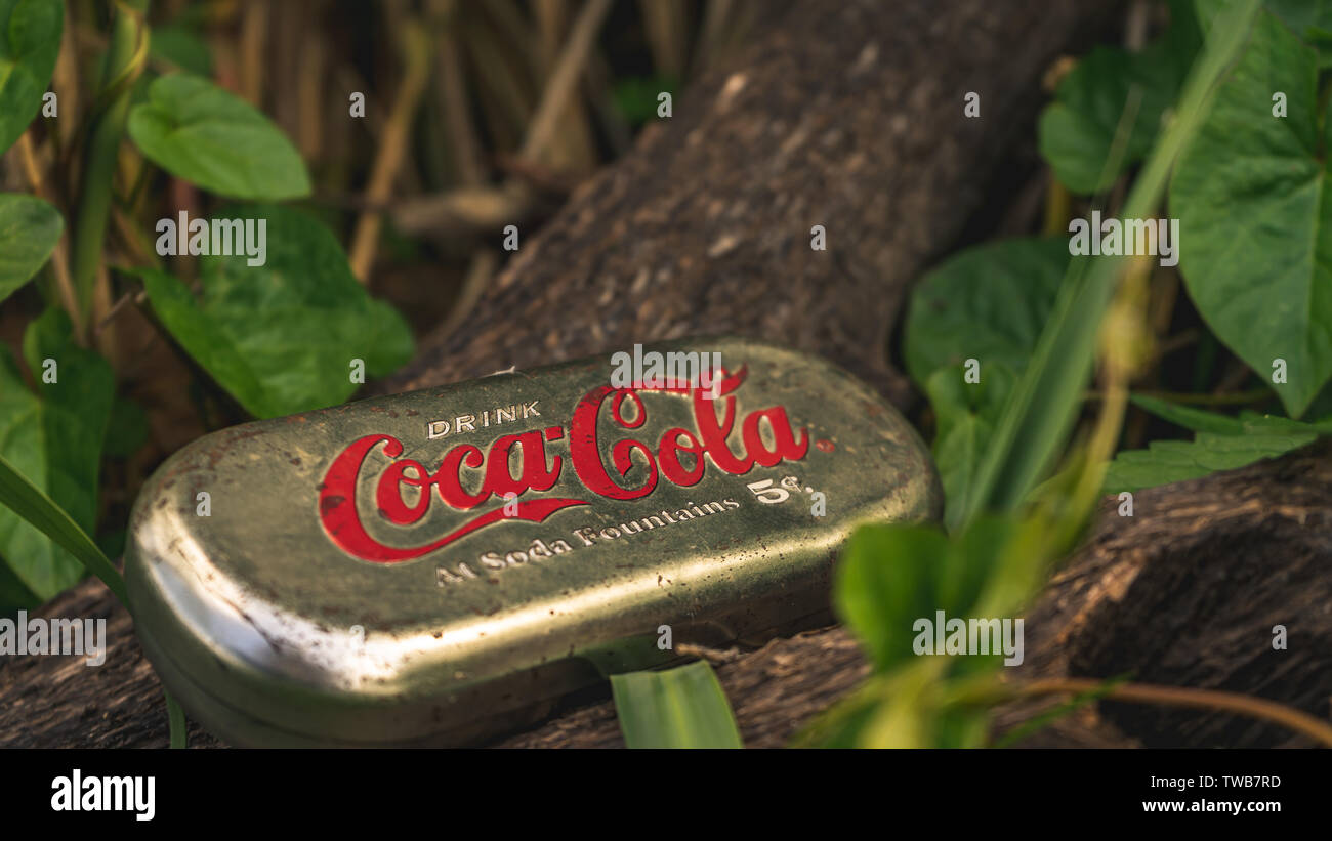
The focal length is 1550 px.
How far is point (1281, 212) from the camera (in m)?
0.342
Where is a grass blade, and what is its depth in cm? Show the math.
Position in the image: (674, 708)
Edges: (616, 699), (734, 719)
Apparent span = sqrt((734 - 616)^2 + (719 - 699)^2) = 120 px
True span ≈ 2.2 cm
Depth = focal length * true span / apparent span = 1550 * 2.2 / 120 = 28.4 cm
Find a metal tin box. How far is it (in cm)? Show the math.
Position in the image: (505, 538)
Edges: (138, 624), (924, 452)
Apparent span = sqrt((924 - 138)^2 + (624 - 452)^2) = 805 px
True span ≈ 14.9 cm
Depth = focal length * true span / apparent span = 1550 * 14.9 / 805 = 28.7 cm
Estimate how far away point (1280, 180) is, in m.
0.344
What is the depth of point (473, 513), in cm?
29.1
